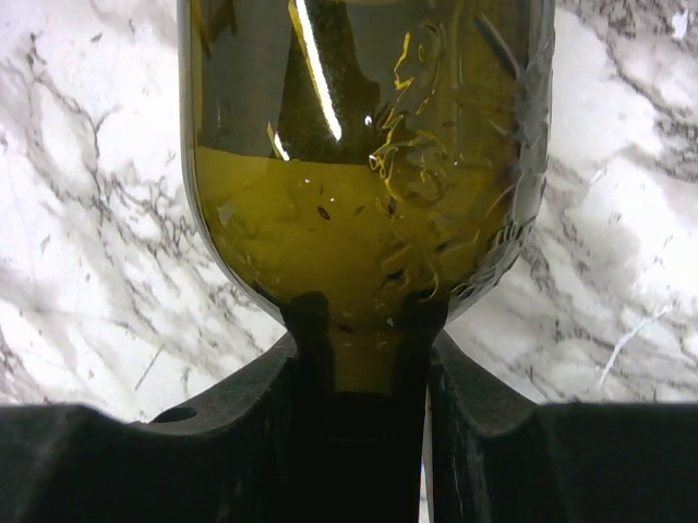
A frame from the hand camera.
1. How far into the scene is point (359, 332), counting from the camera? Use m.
Approx. 0.097m.
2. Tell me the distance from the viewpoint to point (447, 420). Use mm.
Approx. 82mm.
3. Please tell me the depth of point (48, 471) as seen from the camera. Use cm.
Approx. 3.6cm.
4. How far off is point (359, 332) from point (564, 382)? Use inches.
Approx. 4.9in.
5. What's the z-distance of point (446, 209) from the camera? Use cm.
Approx. 8.4cm.
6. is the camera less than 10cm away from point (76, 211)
No.
